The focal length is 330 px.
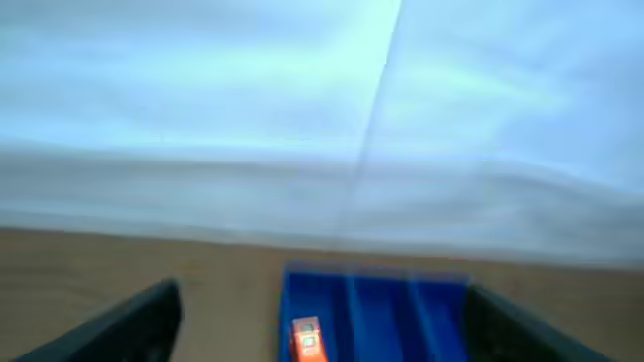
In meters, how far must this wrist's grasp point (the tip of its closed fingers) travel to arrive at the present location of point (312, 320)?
0.39

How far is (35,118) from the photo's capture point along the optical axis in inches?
16.95

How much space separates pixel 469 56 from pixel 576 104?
19.6cm

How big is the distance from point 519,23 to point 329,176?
0.32 meters

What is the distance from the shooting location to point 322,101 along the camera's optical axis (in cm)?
44.3

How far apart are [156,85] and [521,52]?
476mm

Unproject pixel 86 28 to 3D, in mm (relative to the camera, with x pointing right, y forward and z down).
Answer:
(-263, 372, -177)

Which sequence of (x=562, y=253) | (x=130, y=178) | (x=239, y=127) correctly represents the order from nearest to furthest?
(x=239, y=127) < (x=130, y=178) < (x=562, y=253)

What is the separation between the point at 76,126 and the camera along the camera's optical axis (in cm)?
44.2

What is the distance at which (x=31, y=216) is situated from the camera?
532 mm

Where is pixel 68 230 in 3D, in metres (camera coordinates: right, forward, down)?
(-0.412, 0.541, 0.082)

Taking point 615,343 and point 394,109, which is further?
point 615,343

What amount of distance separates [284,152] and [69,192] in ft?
1.14

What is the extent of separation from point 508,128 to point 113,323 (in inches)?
21.56

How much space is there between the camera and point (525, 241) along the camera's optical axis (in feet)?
2.16

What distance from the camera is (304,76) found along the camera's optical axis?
1.388 ft

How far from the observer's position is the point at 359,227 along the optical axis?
59.7 cm

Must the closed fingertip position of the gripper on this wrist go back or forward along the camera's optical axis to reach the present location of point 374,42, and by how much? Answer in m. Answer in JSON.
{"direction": "forward", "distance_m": 0.306}

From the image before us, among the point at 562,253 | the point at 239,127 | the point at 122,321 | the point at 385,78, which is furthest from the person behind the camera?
the point at 562,253

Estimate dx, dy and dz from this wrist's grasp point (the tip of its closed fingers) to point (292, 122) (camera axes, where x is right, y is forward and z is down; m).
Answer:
(-0.032, 0.362, -0.120)

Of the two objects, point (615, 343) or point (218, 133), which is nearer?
point (218, 133)

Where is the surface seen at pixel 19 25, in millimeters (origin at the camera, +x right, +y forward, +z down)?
(-333, 366, -177)

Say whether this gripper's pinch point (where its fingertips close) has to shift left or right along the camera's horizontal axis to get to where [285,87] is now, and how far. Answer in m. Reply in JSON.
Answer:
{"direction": "left", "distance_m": 0.039}

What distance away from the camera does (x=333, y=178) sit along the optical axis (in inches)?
20.61

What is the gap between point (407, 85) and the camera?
1.438 feet

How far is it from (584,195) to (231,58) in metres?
0.65

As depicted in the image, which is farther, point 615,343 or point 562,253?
point 562,253
